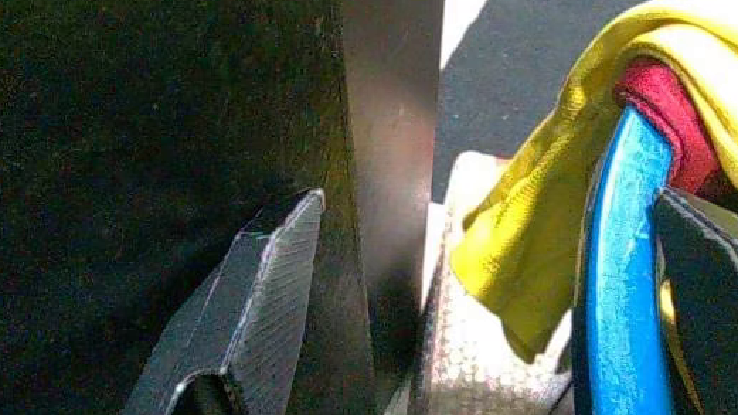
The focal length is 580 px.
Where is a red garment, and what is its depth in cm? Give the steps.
Pixel: (666, 102)
Edges: (632, 64), (707, 182)
Apparent size = √((707 - 632)² + (182 - 64)²) = 140 px
Real size ≈ 3.1 cm
Distance from the camera = focal length × real size / apparent size = 580 × 3.1 / 140 = 12.8 cm
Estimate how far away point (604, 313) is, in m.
0.095
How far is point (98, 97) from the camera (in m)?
0.072
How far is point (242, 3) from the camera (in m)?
0.088
